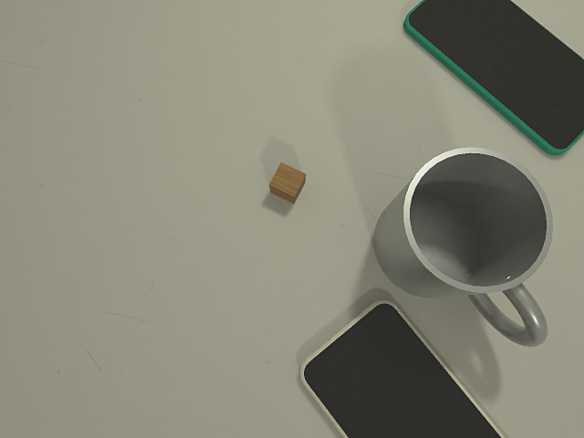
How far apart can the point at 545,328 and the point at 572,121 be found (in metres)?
0.160

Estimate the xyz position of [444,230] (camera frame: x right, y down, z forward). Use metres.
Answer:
(0.099, 0.007, 0.282)

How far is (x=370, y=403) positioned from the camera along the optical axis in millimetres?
256

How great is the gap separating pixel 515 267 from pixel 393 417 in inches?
4.39

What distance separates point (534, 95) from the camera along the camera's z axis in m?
0.297

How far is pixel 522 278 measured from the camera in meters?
0.202

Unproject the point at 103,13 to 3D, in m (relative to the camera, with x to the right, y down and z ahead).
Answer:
(-0.139, -0.152, 0.320)

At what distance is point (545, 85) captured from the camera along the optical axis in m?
0.299

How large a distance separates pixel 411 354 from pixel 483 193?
0.343 feet

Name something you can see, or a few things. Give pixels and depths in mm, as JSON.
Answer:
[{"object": "mug", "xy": [470, 236], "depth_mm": 281}]

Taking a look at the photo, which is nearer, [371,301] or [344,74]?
[371,301]

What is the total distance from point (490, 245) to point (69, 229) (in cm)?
26.9

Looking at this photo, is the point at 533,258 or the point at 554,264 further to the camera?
the point at 554,264

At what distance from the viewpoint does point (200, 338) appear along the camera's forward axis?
0.272m

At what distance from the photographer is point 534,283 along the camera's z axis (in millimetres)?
279

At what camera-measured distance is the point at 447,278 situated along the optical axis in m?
0.202

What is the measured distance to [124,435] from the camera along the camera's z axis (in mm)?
260
